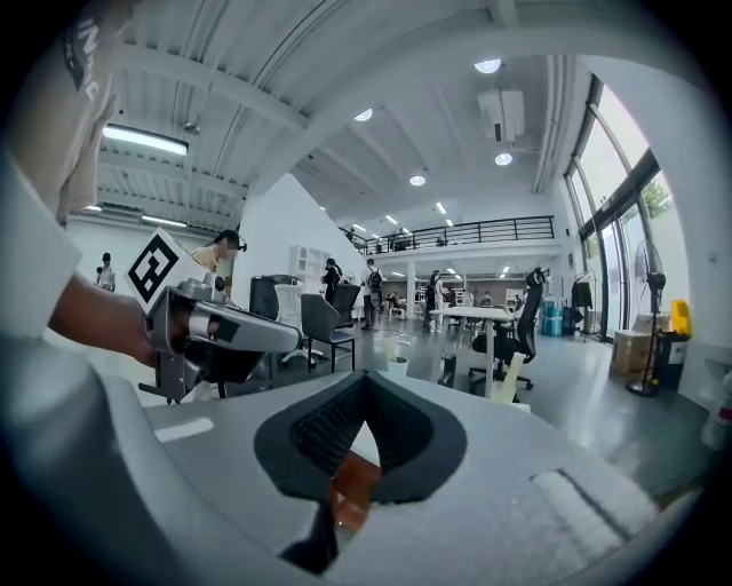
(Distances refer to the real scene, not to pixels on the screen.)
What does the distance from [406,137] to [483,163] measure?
244.7 centimetres

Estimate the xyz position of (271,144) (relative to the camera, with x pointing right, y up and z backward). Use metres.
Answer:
(-1.097, 1.649, -1.503)

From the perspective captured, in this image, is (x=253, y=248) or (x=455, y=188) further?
(x=455, y=188)

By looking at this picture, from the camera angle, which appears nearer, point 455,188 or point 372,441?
point 372,441

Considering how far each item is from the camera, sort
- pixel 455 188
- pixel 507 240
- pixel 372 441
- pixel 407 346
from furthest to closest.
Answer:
1. pixel 455 188
2. pixel 507 240
3. pixel 407 346
4. pixel 372 441

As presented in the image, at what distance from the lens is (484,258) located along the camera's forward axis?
194.90 inches

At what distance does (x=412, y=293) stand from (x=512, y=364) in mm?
5643

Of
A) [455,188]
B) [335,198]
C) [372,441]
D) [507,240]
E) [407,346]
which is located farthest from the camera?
[335,198]

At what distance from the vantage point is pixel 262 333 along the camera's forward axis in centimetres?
14.3

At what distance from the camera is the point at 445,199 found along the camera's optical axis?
18.473 ft

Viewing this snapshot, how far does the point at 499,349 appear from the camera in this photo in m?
1.190

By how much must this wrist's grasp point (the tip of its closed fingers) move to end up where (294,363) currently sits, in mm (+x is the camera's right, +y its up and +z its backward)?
(-770, -758, -1585)

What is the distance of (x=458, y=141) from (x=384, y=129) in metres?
2.027

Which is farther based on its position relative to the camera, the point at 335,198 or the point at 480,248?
the point at 335,198

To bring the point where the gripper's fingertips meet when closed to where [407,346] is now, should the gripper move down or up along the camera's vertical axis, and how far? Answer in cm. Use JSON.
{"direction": "down", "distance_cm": 93.9}

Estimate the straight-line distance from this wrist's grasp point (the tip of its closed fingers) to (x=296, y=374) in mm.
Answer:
1702

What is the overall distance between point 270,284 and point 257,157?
163.9 centimetres

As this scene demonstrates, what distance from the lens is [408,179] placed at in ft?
17.995

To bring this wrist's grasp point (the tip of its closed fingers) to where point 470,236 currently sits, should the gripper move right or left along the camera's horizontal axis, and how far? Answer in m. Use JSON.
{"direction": "right", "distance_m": 3.605}

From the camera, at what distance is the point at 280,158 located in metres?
1.467

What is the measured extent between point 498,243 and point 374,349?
487.5 cm

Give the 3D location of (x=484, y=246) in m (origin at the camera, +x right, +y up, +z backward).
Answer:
(3.635, 1.277, -4.683)

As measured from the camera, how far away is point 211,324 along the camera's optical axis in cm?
12.5

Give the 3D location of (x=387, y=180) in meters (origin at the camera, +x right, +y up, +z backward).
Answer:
(0.742, 3.941, -5.718)

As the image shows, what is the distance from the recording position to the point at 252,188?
2052 mm

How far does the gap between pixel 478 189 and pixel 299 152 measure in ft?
19.214

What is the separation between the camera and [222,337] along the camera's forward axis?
0.127 m
